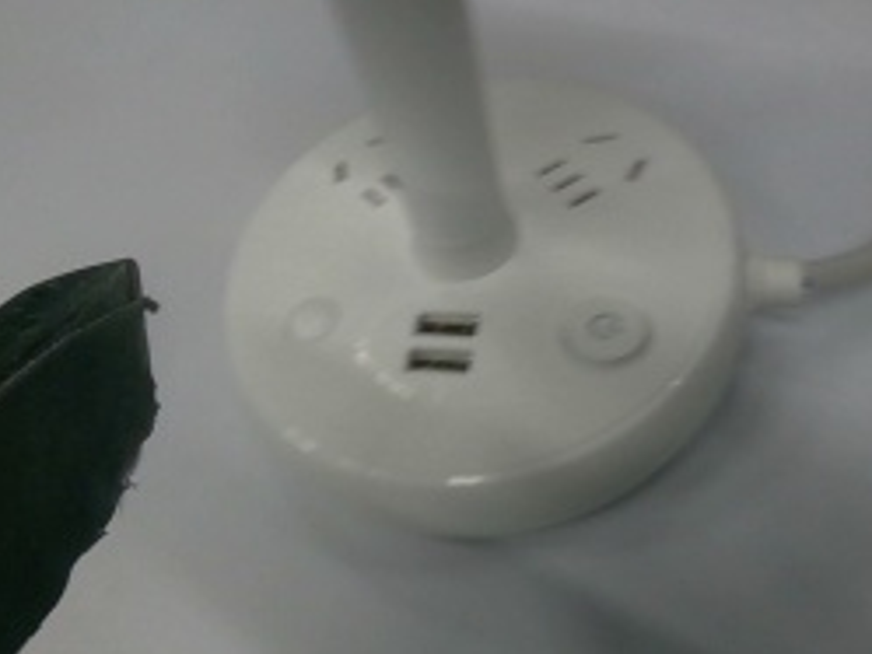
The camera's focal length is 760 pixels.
Q1. How much is the width of the round button at pixel (607, 327)?
A1. 1.6 centimetres

Q2. In this picture, how far from the camera is the round button at pixel (607, 327)?
(A) 7.7 centimetres (B) 14.8 centimetres (C) 2.1 centimetres (D) 4.0 centimetres
A2. B

